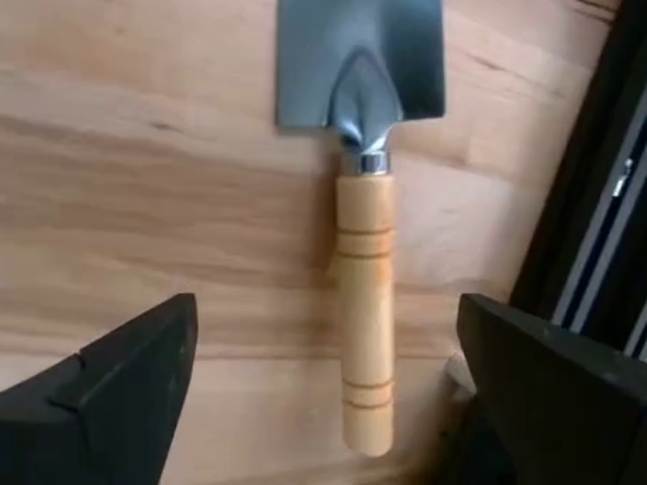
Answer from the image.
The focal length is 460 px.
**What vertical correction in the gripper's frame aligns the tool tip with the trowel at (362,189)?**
2.1 cm up

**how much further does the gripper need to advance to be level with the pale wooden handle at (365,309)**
Approx. 2.5 cm

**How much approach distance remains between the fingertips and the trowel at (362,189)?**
Approx. 3.0 cm

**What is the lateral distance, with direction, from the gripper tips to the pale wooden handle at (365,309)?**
1.1 cm right

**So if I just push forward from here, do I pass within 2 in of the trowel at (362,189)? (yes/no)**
Yes

